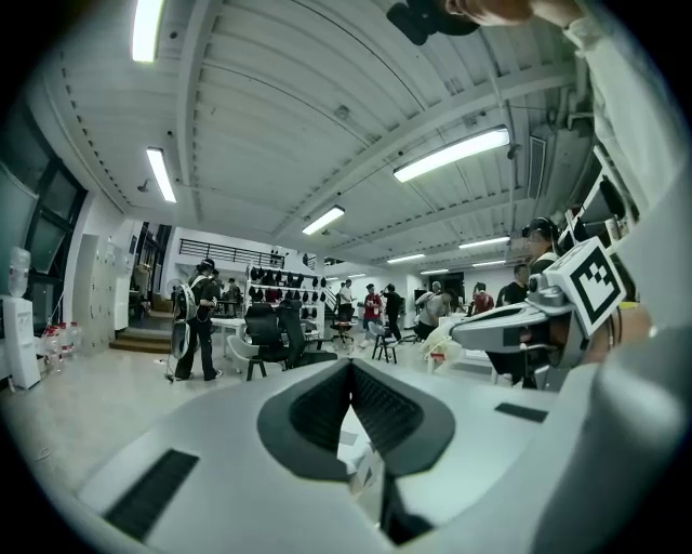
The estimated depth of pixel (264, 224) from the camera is 11.5 feet.
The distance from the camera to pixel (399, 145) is 4.4 feet.
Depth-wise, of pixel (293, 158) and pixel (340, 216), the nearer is pixel (293, 158).
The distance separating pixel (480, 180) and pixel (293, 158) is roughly 8.5 feet.
